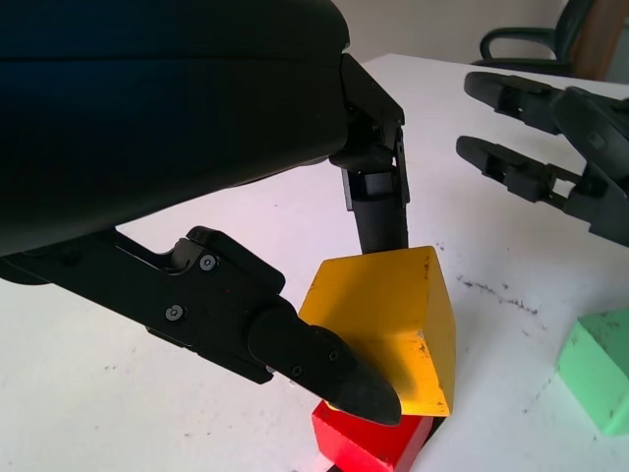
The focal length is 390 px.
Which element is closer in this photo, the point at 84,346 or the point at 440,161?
the point at 84,346

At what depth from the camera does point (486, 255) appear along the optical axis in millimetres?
306

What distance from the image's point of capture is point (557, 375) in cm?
22.0

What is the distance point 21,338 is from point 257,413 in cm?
23.8

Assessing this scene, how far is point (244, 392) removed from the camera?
252 millimetres

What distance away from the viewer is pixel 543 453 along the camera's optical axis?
19.1cm

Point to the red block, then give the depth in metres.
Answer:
(373, 442), 0.167 metres

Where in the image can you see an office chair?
(526, 44)

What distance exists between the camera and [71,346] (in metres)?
0.314

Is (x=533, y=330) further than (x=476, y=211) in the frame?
No

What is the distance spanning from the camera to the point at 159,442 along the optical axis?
237 millimetres

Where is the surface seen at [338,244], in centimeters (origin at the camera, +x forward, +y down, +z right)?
(34.9, 1.0, 2.3)

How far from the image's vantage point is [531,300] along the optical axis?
0.263 meters

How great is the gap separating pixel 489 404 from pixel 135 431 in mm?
219

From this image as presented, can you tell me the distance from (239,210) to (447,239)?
21.9cm

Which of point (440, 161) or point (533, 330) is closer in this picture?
point (533, 330)

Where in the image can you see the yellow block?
(392, 326)

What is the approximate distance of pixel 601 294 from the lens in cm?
25.7

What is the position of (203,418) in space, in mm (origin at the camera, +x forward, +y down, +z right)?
(244, 118, -70)

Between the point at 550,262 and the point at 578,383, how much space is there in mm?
109
